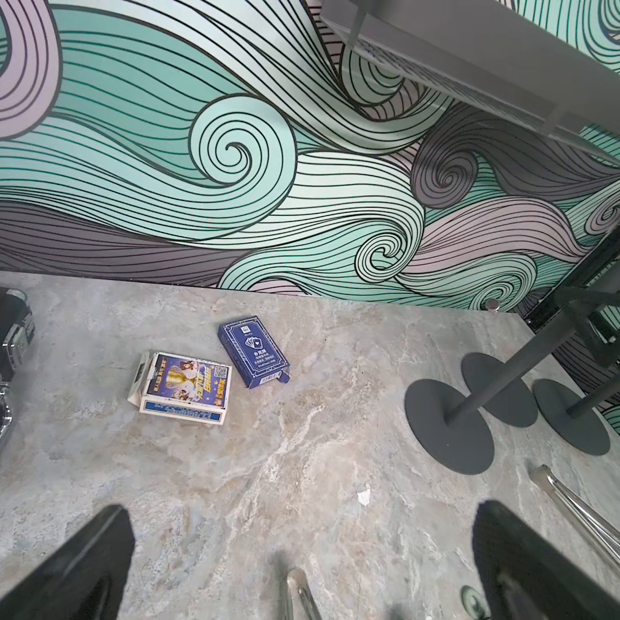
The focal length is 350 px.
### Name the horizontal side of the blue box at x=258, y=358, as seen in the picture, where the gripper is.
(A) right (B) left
A

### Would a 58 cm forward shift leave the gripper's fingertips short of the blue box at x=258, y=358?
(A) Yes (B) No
B

